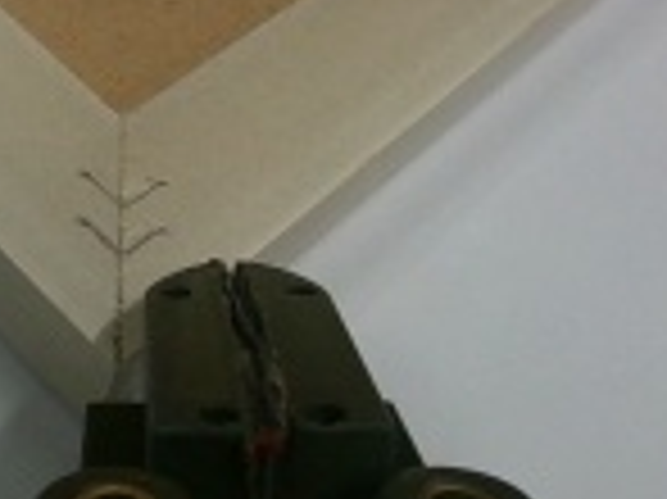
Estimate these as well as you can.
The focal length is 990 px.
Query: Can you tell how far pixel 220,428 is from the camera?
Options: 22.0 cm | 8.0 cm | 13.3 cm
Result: 8.0 cm
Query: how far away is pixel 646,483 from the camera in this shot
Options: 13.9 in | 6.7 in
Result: 6.7 in
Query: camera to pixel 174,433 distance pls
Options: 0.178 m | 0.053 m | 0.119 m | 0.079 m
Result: 0.079 m
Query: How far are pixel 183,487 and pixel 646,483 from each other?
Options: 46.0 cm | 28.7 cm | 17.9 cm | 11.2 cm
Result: 11.2 cm
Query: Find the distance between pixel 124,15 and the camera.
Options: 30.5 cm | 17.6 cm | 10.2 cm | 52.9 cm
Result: 17.6 cm
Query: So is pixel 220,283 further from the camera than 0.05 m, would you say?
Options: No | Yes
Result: Yes
